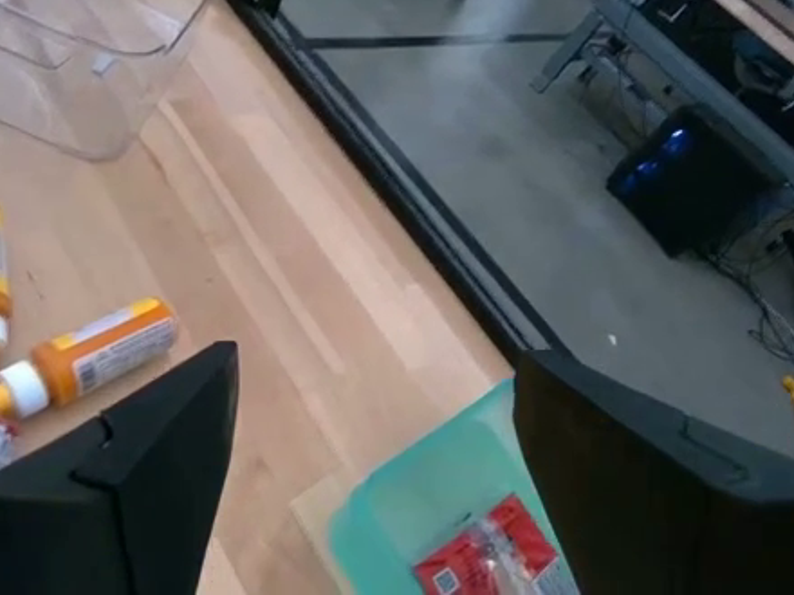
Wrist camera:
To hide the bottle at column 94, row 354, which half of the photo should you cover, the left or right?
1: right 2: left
2

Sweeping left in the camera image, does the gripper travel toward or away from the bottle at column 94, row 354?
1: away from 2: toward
2

